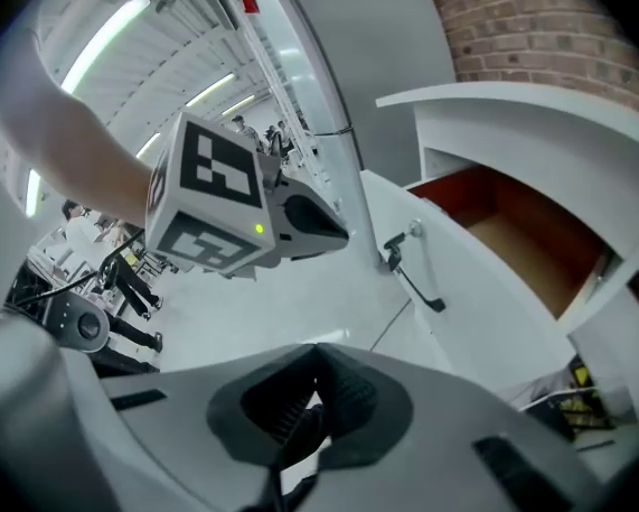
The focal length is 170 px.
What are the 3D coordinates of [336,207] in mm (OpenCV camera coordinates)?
(124, -355, 1212)

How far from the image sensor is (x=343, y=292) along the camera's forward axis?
0.870m

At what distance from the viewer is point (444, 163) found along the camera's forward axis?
24.7cm

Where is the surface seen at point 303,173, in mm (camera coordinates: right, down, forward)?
(-273, -1454, 2777)

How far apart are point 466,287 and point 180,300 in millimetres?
2141

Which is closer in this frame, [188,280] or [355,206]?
[355,206]

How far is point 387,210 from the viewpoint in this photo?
8.28 inches

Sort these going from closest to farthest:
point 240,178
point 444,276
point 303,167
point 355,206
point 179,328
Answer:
point 240,178
point 444,276
point 355,206
point 179,328
point 303,167

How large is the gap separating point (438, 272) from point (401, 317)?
62.3 centimetres

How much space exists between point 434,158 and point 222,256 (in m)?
0.349

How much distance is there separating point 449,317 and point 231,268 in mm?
206

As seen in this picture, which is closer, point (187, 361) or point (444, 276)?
point (444, 276)

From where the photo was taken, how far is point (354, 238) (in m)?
1.120

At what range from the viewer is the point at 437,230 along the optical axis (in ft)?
0.406

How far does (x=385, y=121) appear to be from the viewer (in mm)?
445

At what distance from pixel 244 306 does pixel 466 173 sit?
1.254 m

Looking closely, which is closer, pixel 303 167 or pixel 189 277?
pixel 189 277

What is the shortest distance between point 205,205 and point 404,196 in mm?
171

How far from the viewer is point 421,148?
0.785ft

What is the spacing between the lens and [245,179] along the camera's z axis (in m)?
0.088

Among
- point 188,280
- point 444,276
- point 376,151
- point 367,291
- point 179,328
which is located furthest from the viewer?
point 188,280

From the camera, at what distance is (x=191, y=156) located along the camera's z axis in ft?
0.197

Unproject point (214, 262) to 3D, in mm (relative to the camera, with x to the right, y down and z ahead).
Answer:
(-68, 4, 98)
